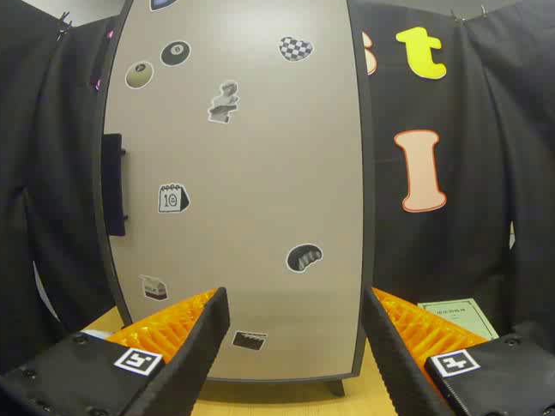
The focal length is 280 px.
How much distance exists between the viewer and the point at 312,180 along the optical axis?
1.118 feet

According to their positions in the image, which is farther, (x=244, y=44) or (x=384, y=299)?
(x=244, y=44)

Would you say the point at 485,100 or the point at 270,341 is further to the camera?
the point at 485,100

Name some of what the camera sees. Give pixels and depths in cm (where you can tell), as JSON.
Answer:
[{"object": "green booklet", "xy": [459, 316]}, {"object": "handle", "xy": [113, 184], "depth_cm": 30.8}]

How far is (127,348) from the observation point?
2.94 inches

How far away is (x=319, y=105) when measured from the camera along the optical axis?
1.059 ft

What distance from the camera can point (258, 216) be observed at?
13.80 inches

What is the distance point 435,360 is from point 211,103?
35.9 cm

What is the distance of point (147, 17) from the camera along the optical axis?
11.67 inches

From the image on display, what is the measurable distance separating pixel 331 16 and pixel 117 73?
12.99 inches

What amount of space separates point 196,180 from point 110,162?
0.121 meters

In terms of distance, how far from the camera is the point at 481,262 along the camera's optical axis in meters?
0.662

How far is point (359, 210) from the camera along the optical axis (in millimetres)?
346

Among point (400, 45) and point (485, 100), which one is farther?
point (400, 45)

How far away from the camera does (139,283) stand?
36.4 centimetres

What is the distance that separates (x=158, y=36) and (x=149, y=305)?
45.9 centimetres

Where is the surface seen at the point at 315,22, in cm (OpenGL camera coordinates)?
(4.9, 29.2, -30.1)

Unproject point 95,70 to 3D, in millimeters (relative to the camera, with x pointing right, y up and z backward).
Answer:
(-706, 551, -746)
